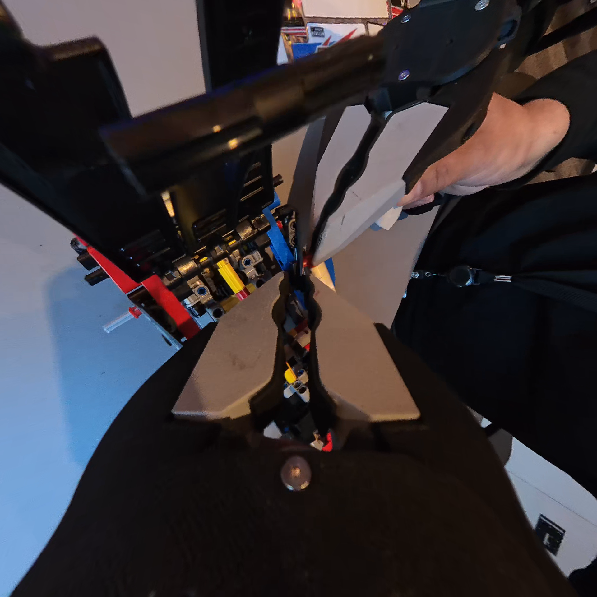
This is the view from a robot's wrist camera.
Taking depth into account, what's the distance between pixel x=400, y=251 and pixel x=485, y=152?
Answer: 112 mm or so.
What is the depth value of pixel x=45, y=193?
Answer: Pixel x=45, y=193 sits about 52 mm away.
Does the camera see pixel x=346, y=330 at a greater distance than pixel x=532, y=68? Yes or no?
Answer: No
